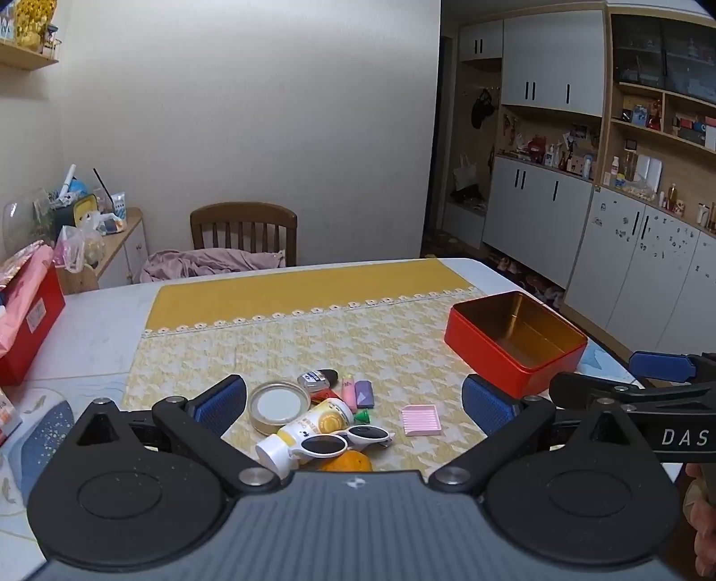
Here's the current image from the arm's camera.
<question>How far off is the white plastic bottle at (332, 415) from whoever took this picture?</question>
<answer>roughly 33.8 cm</answer>
